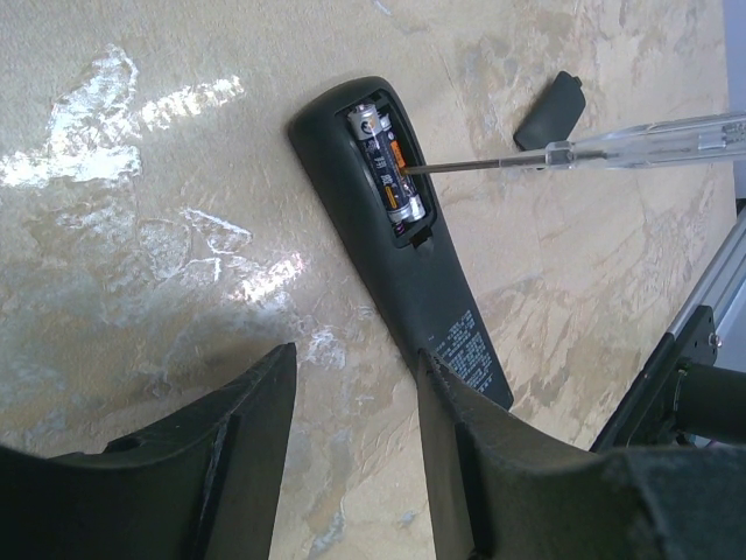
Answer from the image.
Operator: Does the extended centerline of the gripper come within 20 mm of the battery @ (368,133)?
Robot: No.
